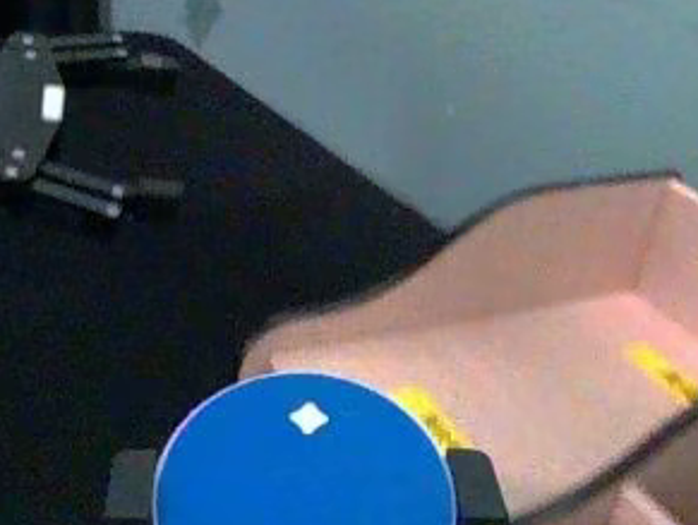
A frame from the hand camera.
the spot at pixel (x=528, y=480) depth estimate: 309 millimeters
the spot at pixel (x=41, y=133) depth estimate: 373 millimeters
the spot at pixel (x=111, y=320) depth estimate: 490 millimeters
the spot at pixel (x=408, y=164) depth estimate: 651 millimeters
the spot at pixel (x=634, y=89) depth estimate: 488 millimeters
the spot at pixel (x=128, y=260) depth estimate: 541 millimeters
